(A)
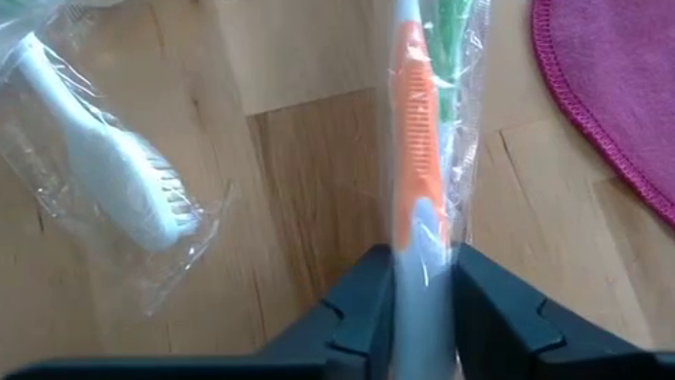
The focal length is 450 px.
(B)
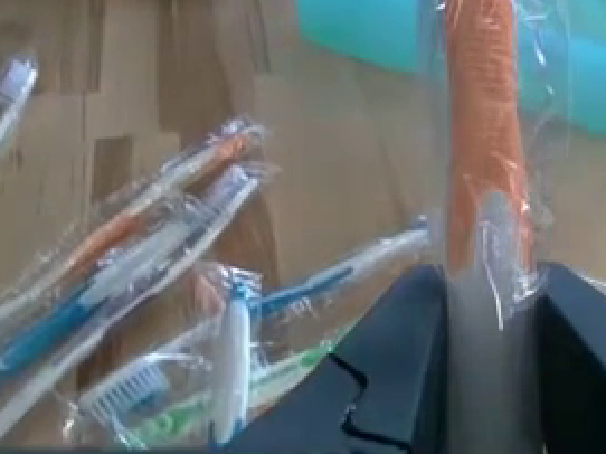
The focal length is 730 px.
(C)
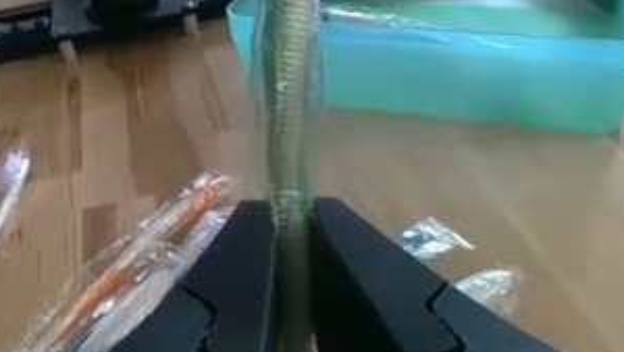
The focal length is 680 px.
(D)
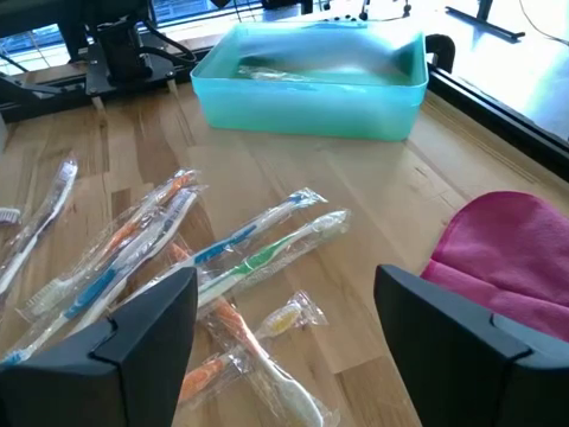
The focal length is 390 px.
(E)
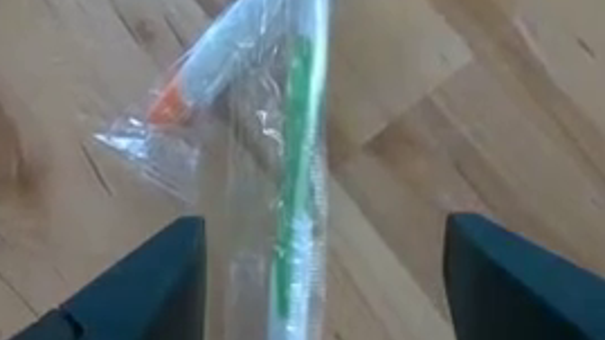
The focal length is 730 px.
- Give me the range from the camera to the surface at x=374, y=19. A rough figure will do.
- From the viewpoint of this photo, the surface at x=374, y=19 is 175 mm away.
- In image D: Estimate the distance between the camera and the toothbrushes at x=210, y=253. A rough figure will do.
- The picture puts the toothbrushes at x=210, y=253 at a depth of 310 mm.
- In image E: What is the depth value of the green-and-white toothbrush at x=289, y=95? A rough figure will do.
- From the lens, the green-and-white toothbrush at x=289, y=95 is about 169 mm away.
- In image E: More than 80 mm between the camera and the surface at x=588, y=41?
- yes
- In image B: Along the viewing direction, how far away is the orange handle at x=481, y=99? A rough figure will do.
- The range from the camera to the orange handle at x=481, y=99 is 97 mm.
